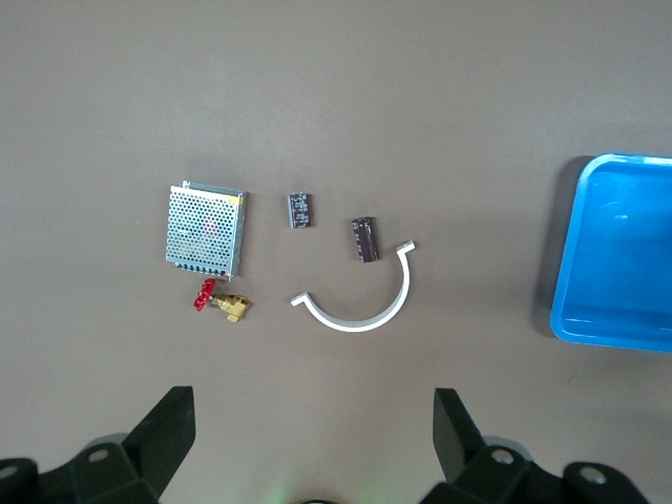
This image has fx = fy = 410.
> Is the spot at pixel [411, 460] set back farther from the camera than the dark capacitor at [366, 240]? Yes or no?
yes
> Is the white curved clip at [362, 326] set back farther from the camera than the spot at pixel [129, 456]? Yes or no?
yes
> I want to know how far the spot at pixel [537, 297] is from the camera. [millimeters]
~599 mm
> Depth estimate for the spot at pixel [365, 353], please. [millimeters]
~635 mm
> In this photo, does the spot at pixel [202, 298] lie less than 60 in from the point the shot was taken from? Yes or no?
yes
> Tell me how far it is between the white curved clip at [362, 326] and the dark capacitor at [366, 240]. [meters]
~0.130 m
